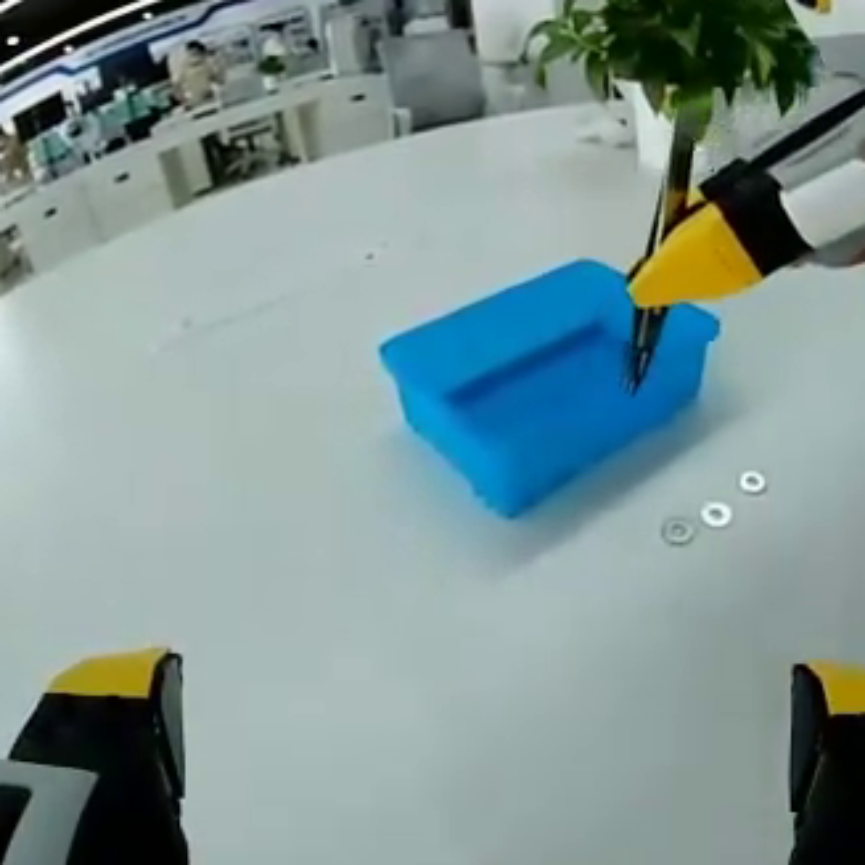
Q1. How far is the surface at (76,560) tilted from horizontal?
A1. 0°

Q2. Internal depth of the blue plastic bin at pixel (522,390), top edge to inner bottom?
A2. 49 mm

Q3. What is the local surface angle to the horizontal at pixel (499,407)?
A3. 2°

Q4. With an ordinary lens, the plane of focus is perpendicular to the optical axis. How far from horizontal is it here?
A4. 49°

